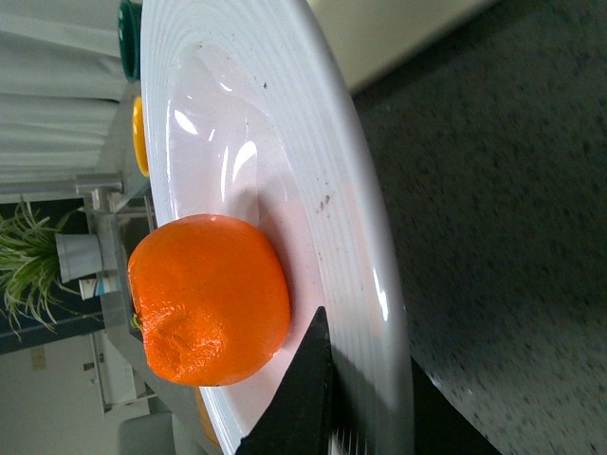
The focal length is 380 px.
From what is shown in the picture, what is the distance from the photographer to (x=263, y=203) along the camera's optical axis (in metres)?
0.165

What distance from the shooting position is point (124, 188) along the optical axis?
921 millimetres

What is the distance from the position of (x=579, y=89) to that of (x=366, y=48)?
9.6cm

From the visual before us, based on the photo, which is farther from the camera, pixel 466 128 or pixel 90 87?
pixel 90 87

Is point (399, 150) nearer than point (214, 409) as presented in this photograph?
Yes

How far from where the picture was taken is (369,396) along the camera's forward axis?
0.066m

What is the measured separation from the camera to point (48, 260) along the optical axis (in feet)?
4.822

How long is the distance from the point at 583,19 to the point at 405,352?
0.123m

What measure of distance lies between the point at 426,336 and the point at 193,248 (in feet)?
0.394

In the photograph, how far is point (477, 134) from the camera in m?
0.149

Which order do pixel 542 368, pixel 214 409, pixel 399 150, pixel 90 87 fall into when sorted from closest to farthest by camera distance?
pixel 542 368 → pixel 399 150 → pixel 214 409 → pixel 90 87

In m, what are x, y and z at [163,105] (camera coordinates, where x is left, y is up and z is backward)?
(0.070, 0.063, -0.187)

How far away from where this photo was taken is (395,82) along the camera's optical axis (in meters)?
0.177

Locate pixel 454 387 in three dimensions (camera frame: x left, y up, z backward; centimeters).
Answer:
(-7.1, -7.4, -17.8)

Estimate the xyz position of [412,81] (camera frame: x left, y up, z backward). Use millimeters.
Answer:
(-49, 68, -169)

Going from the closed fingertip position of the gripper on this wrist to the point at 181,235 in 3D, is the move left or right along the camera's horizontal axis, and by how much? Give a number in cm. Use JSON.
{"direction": "left", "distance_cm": 5.5}

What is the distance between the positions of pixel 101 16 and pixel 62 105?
0.432 meters

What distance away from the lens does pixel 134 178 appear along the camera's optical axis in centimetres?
79.9

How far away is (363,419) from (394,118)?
0.484ft

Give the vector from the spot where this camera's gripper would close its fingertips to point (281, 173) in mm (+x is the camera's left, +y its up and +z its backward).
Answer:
(17, 45, -47)

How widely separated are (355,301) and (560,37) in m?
0.120

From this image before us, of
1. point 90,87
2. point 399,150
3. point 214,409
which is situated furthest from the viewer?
point 90,87

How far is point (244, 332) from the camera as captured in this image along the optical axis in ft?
0.448

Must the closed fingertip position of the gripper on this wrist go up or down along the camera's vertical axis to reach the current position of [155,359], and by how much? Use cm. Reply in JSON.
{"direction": "down", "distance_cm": 2.2}

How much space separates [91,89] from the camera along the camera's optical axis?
2.363ft

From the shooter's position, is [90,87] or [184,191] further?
[90,87]

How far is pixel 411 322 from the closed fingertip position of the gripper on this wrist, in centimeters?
10.7
